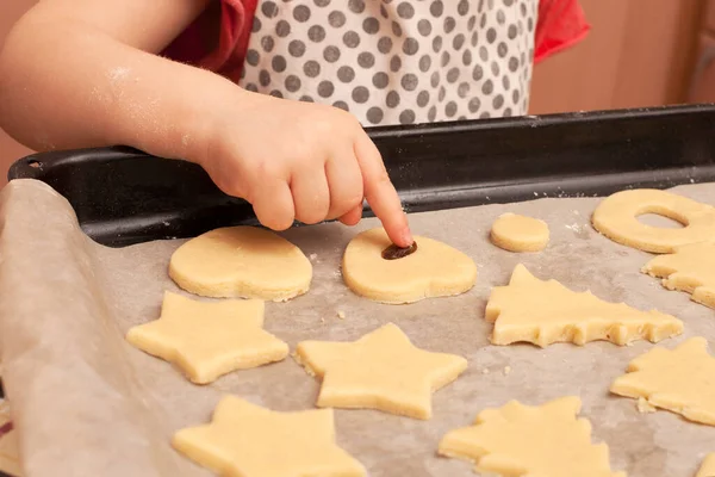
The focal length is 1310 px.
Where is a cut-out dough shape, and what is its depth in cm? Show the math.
Location: (566, 316)
Opposite edges: (487, 304), (681, 330)
Size in pixels = sqrt((681 - 487)^2 + (330 - 304)^2) = 196 px
True size ≈ 7.4 cm
Depth = focal length * true size / size in pixels = 1310 * 7.4 / 196 = 49.5 cm
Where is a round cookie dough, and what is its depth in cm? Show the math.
Location: (241, 265)
Opposite edges: (171, 261), (311, 270)
Size in pixels = sqrt((311 - 171)^2 + (270 - 261)^2) = 140 px
True size ≈ 5.5 cm
Depth = focal length * true size / size in pixels = 1310 * 5.5 / 140 = 51.5 cm
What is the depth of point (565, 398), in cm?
45.5
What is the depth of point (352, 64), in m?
0.636
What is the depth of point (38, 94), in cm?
55.6
